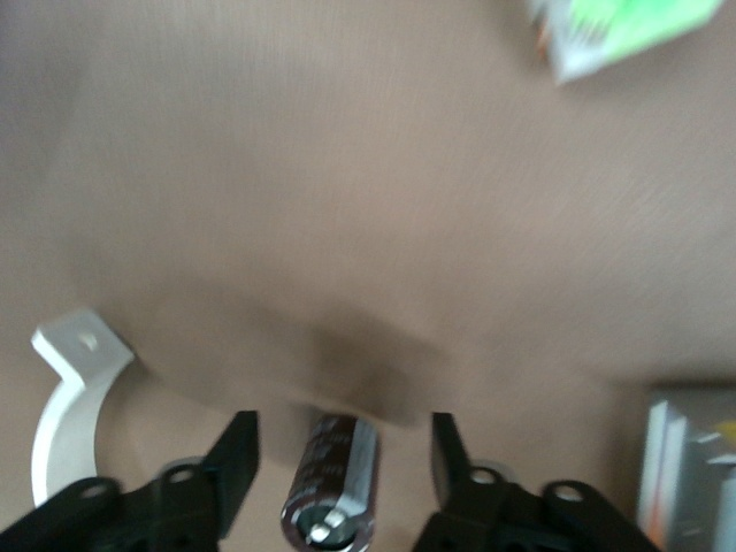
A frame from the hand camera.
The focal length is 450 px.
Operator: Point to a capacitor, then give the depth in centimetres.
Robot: <335, 489>, 14.1cm
